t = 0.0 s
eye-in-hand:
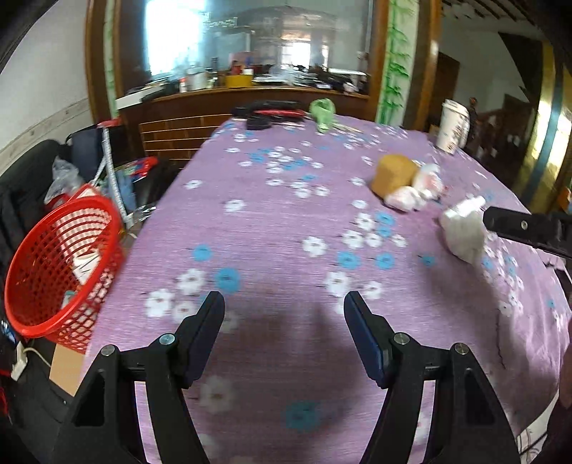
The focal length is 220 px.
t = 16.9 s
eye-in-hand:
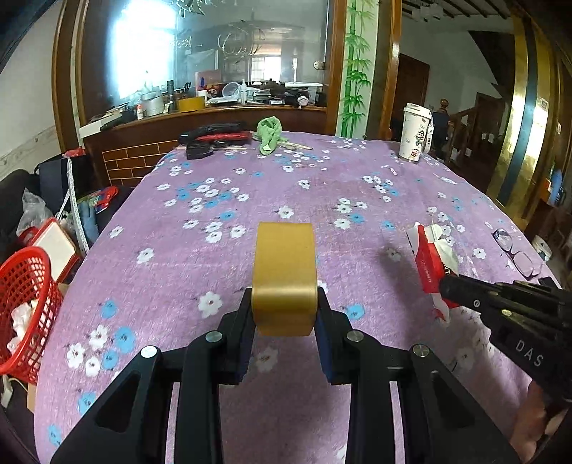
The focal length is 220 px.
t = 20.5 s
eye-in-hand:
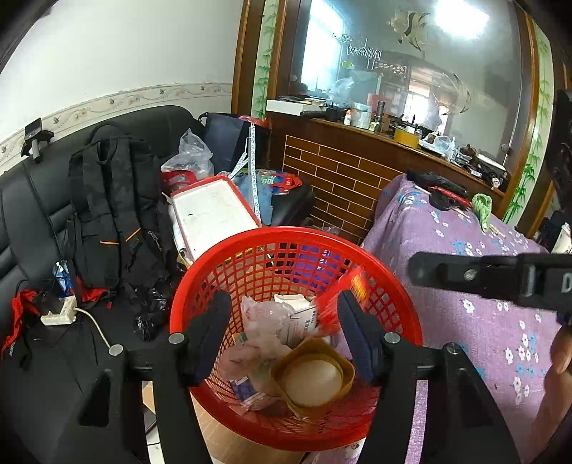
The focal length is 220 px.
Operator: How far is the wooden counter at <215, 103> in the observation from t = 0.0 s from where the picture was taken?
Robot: 74.9 centimetres.
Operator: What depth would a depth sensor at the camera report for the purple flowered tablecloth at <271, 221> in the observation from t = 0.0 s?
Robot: 24.4 centimetres.
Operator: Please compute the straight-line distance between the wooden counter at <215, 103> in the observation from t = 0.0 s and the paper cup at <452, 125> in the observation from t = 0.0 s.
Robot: 88.7 centimetres.
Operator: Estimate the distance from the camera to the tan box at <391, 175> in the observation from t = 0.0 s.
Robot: 25.6 centimetres.
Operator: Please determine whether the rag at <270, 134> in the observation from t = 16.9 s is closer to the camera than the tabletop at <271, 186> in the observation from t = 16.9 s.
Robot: No.
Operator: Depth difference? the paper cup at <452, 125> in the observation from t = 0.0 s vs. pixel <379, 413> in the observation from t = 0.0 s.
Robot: 37.3 centimetres.
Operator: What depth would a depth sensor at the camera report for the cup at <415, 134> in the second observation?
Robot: 52.1 centimetres.
